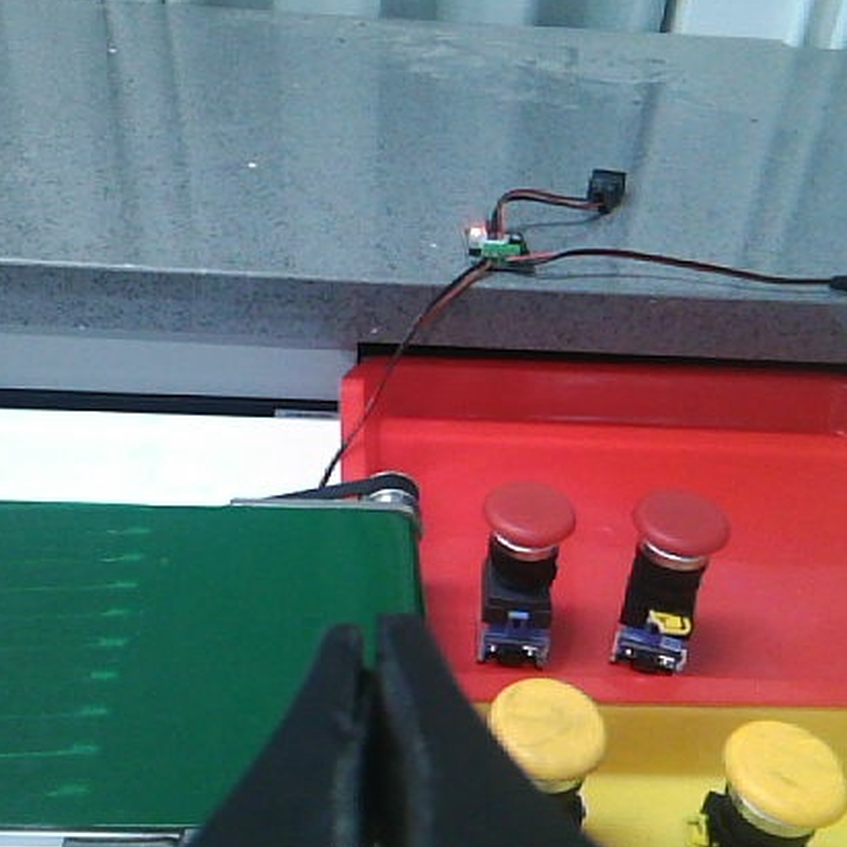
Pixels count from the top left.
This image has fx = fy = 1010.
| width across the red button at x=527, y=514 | 3.6 cm |
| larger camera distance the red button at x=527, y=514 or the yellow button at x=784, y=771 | The red button |
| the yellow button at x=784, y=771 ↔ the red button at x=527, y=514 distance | 13.4 cm |
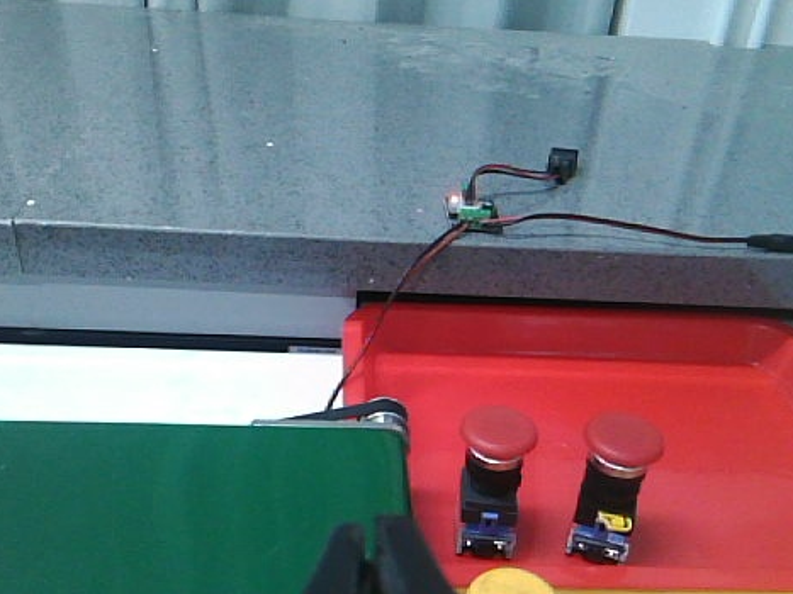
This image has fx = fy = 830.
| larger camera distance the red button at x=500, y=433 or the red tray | The red tray |
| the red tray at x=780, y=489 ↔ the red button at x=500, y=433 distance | 21.1 cm |
